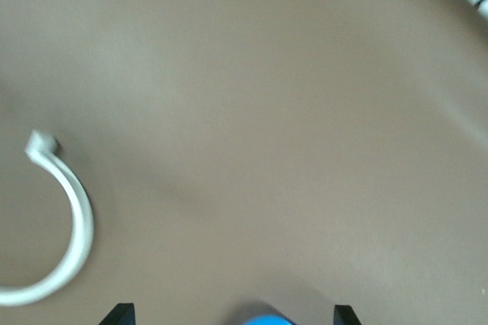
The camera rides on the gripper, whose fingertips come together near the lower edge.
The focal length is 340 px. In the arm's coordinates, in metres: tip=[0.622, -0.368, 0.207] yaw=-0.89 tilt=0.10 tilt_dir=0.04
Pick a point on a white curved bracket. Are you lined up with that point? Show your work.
White curved bracket: at (41, 148)
Spot straight below the gripper: (235, 250)
Error right in the image: about -0.197 m
Error up in the image: about 0.114 m
Image right, in the arm's axes = (cos(yaw), sin(yaw)) = (cos(-0.89), sin(-0.89)) = (0.629, -0.777)
Image up, in the arm's axes = (-sin(yaw), cos(yaw)) = (0.777, 0.629)
Move = error right * image right + error up * image up = -0.197 * (0.629, -0.777) + 0.114 * (0.777, 0.629) = (-0.035, 0.225) m
New position = tip + move = (0.622, -0.368) + (-0.035, 0.225) = (0.587, -0.143) m
Length of the move = sqrt((-0.035)^2 + 0.225^2) = 0.228 m
Lined up (within 0.02 m)? 0.228 >= 0.02, so no
